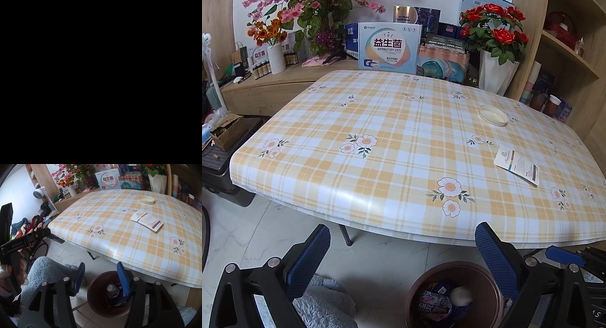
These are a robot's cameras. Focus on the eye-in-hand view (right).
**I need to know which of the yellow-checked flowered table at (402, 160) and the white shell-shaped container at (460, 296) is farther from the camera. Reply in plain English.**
The white shell-shaped container, it's more distant.

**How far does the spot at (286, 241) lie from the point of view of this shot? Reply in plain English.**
Roughly 23.5 in from the viewpoint.

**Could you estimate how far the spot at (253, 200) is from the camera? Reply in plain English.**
Roughly 27.4 in.

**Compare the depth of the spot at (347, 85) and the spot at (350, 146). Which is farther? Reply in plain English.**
The spot at (347, 85) is the more distant one.

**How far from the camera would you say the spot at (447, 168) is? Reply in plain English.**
11.8 in, roughly.

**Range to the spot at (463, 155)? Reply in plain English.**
It's about 13.0 in away.

